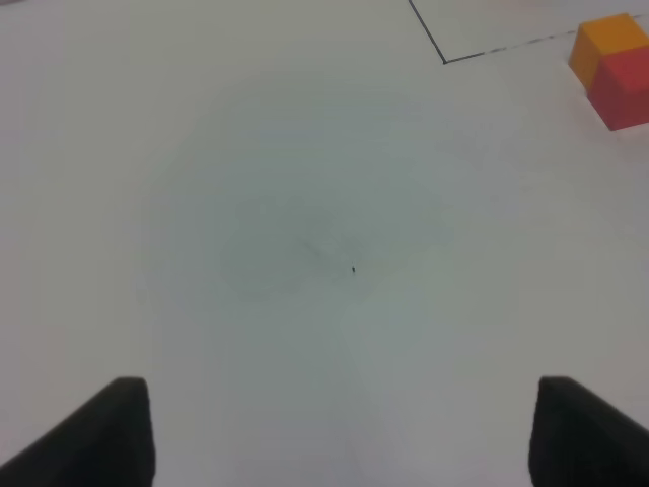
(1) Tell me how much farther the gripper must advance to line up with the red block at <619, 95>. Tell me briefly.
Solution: Roughly 0.362 m.
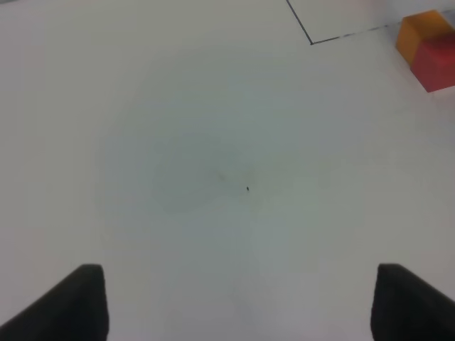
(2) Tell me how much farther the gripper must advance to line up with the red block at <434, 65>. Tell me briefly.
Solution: Roughly 0.363 m.
